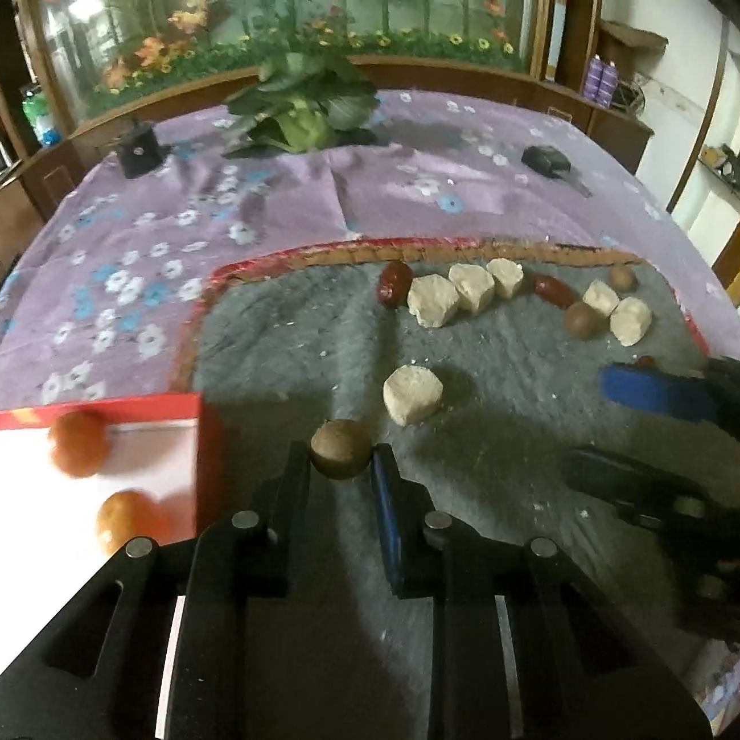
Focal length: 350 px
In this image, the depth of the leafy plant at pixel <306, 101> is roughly 27.4 cm.
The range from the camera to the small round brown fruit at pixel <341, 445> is 11.2 cm.
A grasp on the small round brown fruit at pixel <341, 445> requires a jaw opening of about 2.0 cm.
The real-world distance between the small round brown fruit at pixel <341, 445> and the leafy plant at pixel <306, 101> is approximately 33.7 cm.
